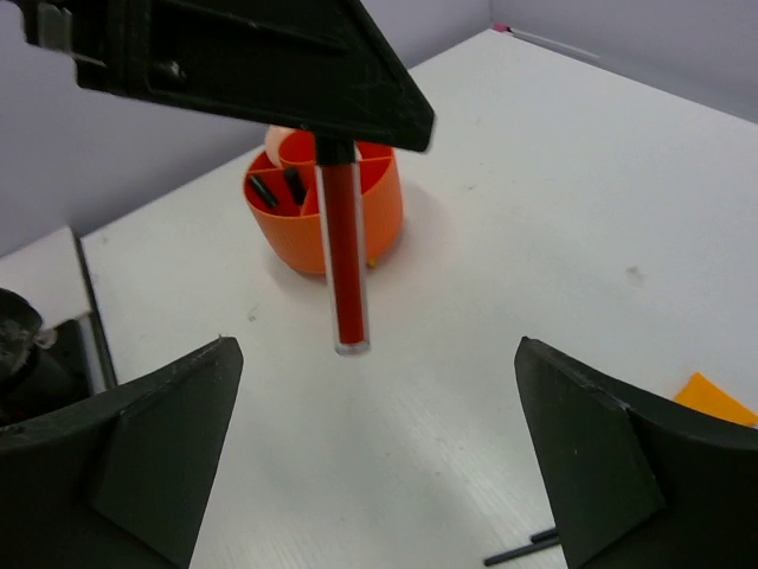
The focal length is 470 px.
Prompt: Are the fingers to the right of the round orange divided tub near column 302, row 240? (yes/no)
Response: yes

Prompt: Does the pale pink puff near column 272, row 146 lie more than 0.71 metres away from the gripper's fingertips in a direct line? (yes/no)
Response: no

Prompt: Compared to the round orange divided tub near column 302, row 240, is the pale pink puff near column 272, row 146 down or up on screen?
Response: up

